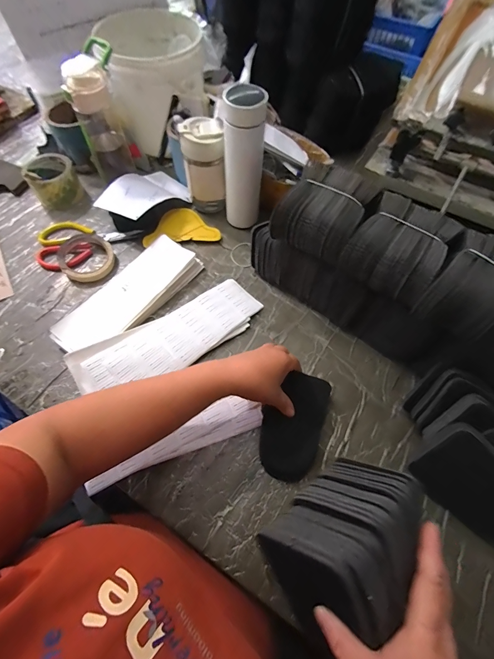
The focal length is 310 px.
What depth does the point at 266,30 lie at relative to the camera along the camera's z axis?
0.640m

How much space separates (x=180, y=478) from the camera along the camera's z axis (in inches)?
16.21

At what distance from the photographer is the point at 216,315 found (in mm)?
516

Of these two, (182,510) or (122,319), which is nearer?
(182,510)

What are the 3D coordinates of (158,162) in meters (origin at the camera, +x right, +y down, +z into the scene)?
(-0.204, -0.386, 0.715)

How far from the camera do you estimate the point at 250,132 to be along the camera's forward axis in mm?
486

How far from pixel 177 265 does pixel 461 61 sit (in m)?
0.663

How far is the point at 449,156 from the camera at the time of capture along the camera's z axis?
582 millimetres

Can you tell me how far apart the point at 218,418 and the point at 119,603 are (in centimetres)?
24.7

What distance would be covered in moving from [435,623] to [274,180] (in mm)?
611

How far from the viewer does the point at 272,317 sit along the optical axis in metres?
0.540

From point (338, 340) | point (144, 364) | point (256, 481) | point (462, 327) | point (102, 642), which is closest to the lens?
point (102, 642)

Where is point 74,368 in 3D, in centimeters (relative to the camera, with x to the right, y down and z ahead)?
(-25.1, 5.6, 45.0)

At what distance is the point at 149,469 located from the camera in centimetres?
41.6

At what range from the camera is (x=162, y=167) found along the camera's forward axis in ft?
2.373

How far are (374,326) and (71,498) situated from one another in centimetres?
51.3

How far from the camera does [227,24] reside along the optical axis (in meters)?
0.685

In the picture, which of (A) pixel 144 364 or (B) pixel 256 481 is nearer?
(B) pixel 256 481

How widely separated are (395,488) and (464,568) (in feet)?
0.715

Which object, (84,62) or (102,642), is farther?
(84,62)

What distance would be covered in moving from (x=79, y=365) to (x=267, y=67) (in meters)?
0.743

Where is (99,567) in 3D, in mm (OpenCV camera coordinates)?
(-107, 174, 226)

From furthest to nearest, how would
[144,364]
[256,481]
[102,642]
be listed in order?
[144,364], [256,481], [102,642]
